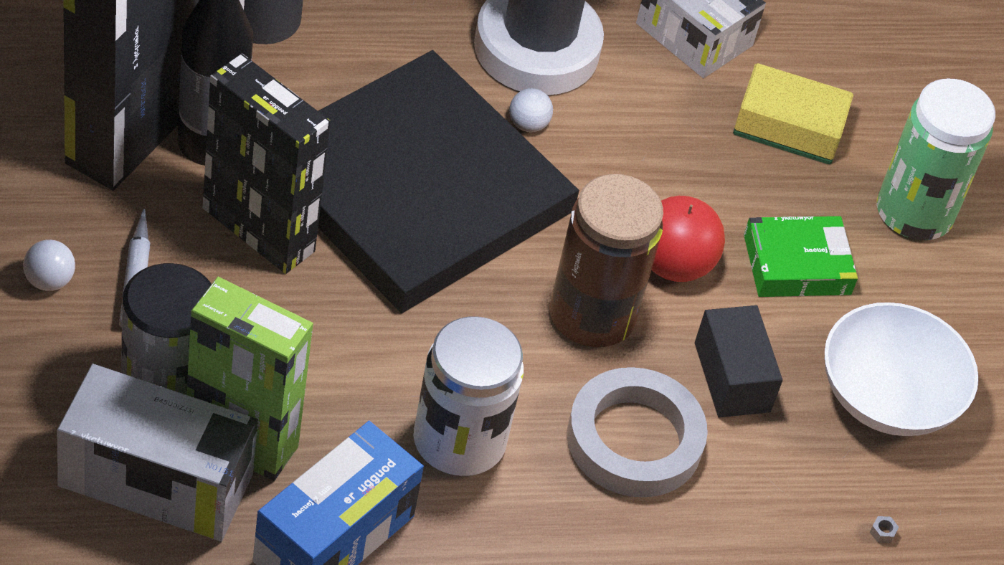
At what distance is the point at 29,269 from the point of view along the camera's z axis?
2065mm

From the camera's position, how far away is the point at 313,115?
6.631ft

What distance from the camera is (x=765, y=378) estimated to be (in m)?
2.073

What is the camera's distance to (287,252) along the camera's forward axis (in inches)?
83.10

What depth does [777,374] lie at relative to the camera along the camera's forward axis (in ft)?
6.815

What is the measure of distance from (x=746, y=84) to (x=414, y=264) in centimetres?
41.7

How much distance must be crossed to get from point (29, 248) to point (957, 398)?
2.602ft

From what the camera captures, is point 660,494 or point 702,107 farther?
point 702,107

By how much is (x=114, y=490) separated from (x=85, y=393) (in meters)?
0.081

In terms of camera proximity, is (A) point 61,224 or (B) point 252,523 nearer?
(B) point 252,523

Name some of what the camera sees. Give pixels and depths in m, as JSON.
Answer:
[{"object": "box", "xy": [264, 163], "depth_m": 2.054}, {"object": "sponge", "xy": [793, 113], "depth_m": 2.278}]

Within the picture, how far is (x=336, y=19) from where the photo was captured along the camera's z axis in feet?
7.642

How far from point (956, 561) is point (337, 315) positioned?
0.555m

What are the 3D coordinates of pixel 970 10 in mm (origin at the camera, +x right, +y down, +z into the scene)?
(461, -268, 2450)

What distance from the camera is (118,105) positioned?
2086 millimetres

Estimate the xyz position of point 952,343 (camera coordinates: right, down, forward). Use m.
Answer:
(0.387, 0.053, 2.139)

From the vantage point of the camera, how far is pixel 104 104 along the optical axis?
2.086 meters
